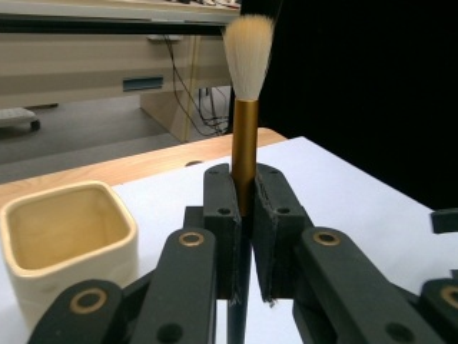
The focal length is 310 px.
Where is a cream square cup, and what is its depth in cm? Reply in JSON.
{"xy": [66, 225], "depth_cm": 26.4}
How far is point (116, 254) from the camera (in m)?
0.207
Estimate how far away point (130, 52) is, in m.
1.407
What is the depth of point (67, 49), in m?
1.249
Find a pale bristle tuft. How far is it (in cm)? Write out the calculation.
Position in the image: (248, 35)
Opposite edges: (226, 57), (268, 57)
Size in pixels = 268 - 226 = 42 px
Real size ~ 1.2 cm
Distance from the camera = focal length * real size / size in pixels = 310 * 1.2 / 42 = 8.9 cm
